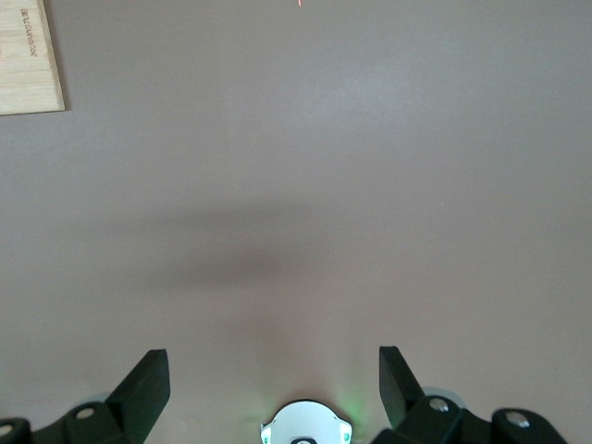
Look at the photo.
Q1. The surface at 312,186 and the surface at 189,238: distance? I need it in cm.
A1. 24.7 cm

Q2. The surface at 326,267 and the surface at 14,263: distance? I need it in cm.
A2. 60.2 cm

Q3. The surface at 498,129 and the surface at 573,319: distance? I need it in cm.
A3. 39.7 cm

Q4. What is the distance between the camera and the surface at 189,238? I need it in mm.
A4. 665 mm

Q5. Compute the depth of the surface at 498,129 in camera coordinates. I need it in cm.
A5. 60.4 cm

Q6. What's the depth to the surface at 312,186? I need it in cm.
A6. 63.7 cm

